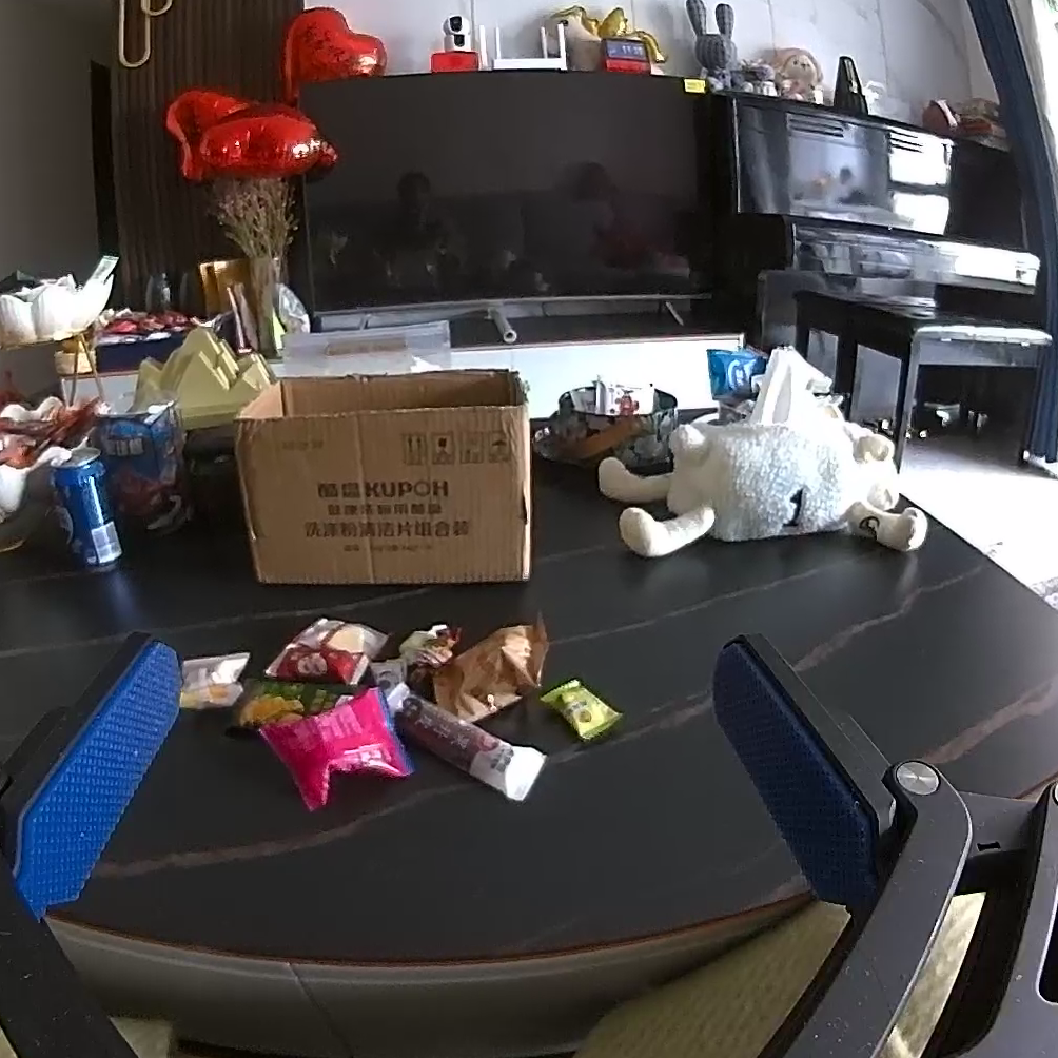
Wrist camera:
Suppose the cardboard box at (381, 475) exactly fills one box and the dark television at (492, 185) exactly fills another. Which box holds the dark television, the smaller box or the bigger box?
The bigger box.
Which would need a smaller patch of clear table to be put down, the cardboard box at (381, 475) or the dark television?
The cardboard box.
